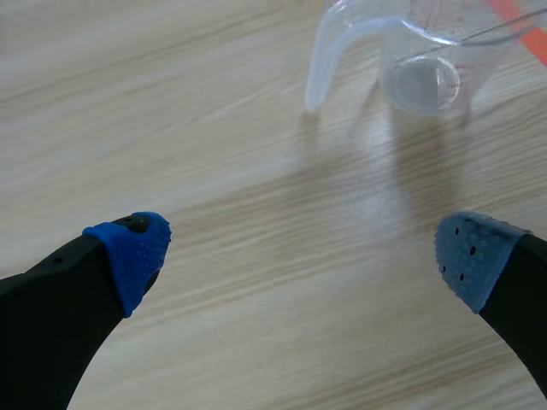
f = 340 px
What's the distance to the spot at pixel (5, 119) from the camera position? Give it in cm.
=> 32.4 cm
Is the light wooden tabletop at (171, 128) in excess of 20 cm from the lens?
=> Yes
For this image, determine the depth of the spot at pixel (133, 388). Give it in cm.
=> 21.7 cm
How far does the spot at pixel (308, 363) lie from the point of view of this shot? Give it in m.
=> 0.208 m
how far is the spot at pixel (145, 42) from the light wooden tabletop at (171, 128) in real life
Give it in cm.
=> 11.7 cm
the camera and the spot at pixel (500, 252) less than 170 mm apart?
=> Yes
